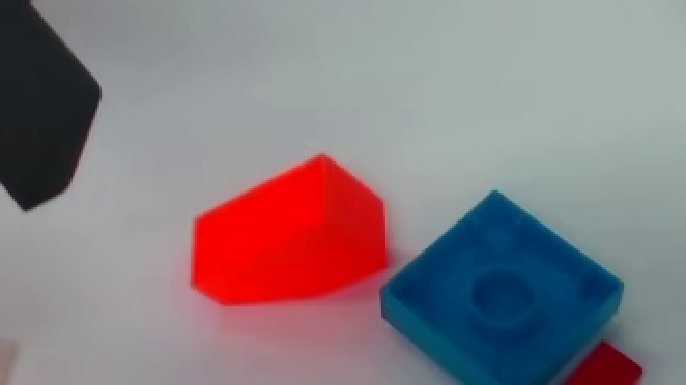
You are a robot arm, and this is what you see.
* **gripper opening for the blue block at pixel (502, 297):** 3.4 centimeters
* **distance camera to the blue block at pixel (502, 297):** 22.9 centimeters
